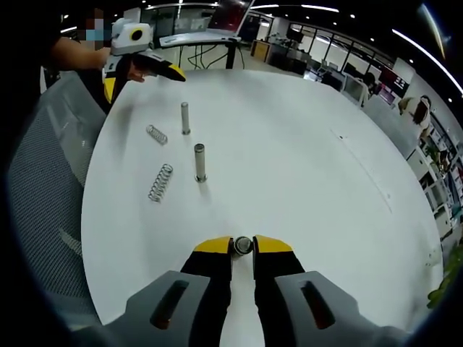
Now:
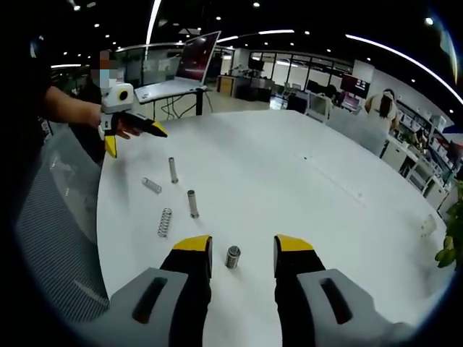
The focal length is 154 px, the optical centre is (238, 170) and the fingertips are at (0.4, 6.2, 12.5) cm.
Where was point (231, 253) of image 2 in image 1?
[238, 248]
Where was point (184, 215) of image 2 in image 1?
[188, 177]
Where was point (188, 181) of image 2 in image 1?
[201, 134]
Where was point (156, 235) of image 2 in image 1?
[147, 197]
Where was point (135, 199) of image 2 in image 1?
[135, 149]
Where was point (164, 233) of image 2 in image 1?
[158, 196]
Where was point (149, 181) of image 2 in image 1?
[155, 130]
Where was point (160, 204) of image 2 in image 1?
[162, 158]
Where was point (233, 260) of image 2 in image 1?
[239, 255]
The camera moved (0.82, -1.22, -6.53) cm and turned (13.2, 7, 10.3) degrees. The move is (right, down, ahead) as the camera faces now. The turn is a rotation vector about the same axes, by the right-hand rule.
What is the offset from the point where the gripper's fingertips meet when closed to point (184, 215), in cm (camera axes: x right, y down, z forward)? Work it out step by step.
Same point in image 1: (188, 177)
Lens distortion: too large to triangulate
Depth ≈ 25.0 cm
Right of the camera ≈ -9.4 cm
Down from the camera ≈ 7.9 cm
Offset = (right, down, depth) − fingertips = (-9.4, 7.9, 25.0) − (0.4, 6.2, 12.5) = (-9.8, 1.7, 12.5) cm
Is that point where the fingertips would close? no
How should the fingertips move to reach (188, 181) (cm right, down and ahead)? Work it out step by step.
Same point in image 1: (201, 134)
Lens distortion: small
Corrected for the turn = (201, 134) rotated by (-13.2, -7, -10.3) degrees = (179, 178)
Shift in x = 179 − 188 = -9 px, too small to triangulate
Depth ≈ 32.1 cm
Right of the camera ≈ -10.8 cm
Down from the camera ≈ 2.4 cm
Offset = (right, down, depth) − fingertips = (-10.8, 2.4, 32.1) − (0.4, 6.2, 12.5) = (-11.2, -3.8, 19.6) cm
Is that point where the fingertips would close? no
